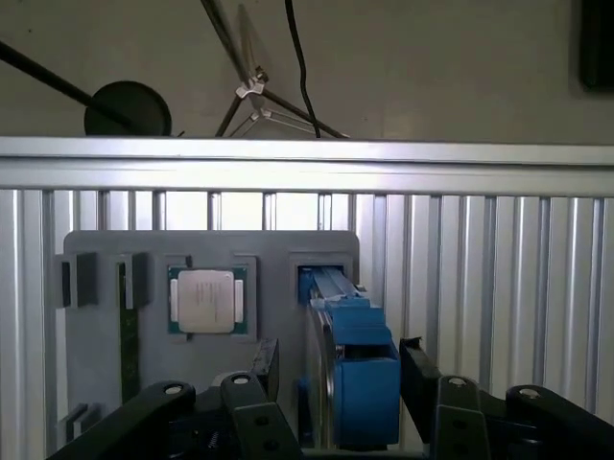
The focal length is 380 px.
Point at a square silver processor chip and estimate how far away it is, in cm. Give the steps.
Location: (205, 291)
Opposite edges: (205, 270), (205, 333)
Size in pixels = 333 − 270 = 63 px
Actual size ≈ 4.2 cm
Distance = focal length × actual size ÷ size in pixels = 380 × 4.2 ÷ 63 = 25.3 cm
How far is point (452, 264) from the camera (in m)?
0.281
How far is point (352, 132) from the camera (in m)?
1.075
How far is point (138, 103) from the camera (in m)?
1.001
